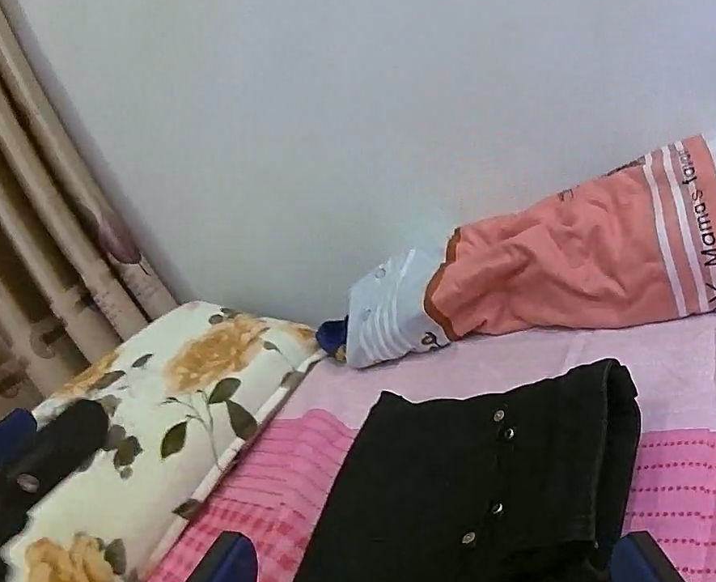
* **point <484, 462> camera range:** 34 cm.
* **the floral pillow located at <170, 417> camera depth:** 68 cm.
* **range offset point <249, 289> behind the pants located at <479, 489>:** 73 cm.
